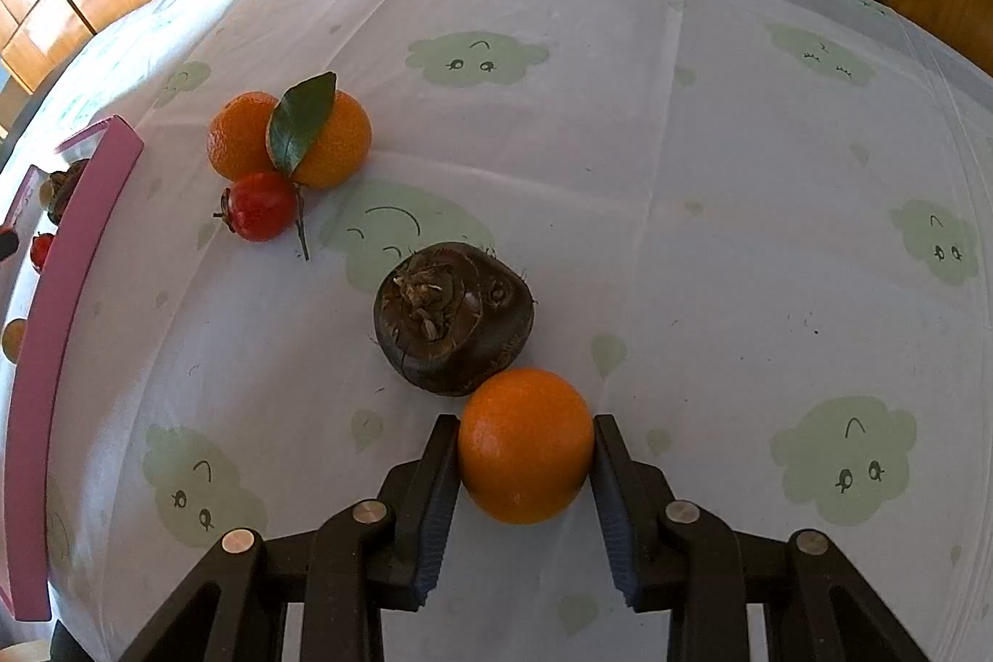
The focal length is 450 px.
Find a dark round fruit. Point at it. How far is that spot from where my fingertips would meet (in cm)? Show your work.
Where the fingertips would meet: pixel (528, 431), depth ≈ 12.9 cm
Dark round fruit: pixel (451, 311), depth ≈ 11.5 cm
Ahead = object depth - fingertip depth = 11.5 - 12.9 = -1.4 cm
Right of the fingertips ≈ -2.0 cm
Down from the fingertips ≈ -3.6 cm
Distance = √(ahead² + right² + down²) = √((-1.4)² + (-2.0)² + (-3.6)²) = 4.3 cm
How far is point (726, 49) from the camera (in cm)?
17.7
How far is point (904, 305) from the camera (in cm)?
12.9
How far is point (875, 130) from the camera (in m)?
0.158
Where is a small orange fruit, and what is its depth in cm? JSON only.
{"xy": [237, 135], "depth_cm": 14.0}
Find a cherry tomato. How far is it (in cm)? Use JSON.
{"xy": [258, 206], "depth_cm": 13.7}
